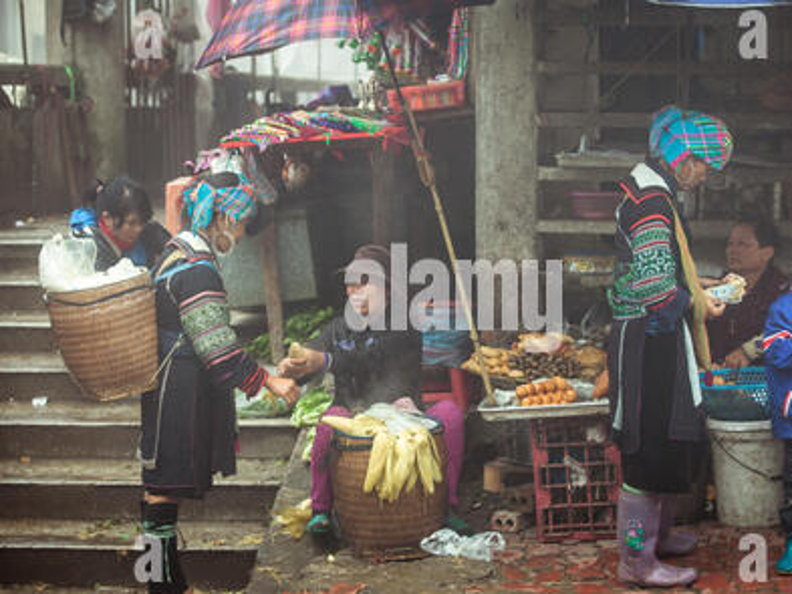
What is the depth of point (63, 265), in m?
5.746
